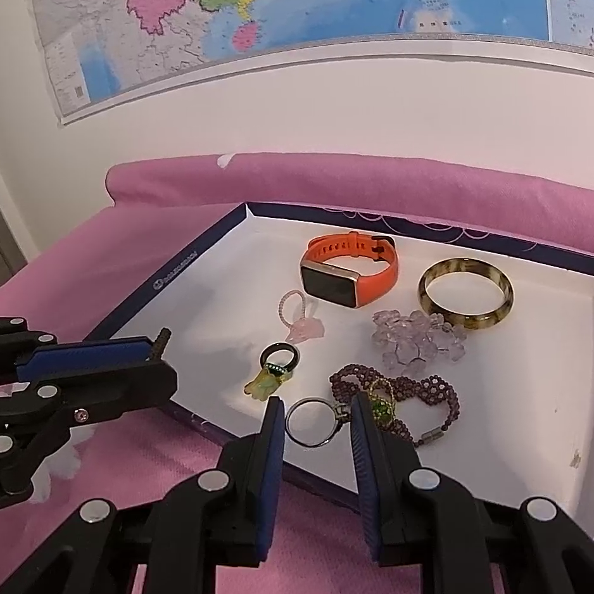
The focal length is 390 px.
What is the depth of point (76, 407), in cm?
10.3
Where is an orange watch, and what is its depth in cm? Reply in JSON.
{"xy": [325, 281], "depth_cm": 24.4}
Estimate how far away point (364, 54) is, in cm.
27.5
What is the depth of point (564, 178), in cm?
25.3
